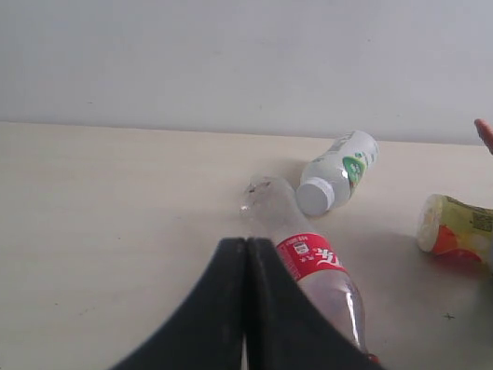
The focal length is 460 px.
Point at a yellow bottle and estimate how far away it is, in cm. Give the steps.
Position in the image: (458, 226)
Edges: (450, 256), (460, 201)
Apparent size = sqrt((460 - 450)^2 + (256 - 201)^2) = 56 px
Physical size: about 5.8 cm
Distance from the camera = focal length * physical size / apparent size = 460 * 5.8 / 56 = 47.6 cm
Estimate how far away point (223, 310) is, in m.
0.081
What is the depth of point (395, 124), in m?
0.796
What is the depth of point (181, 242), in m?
0.466
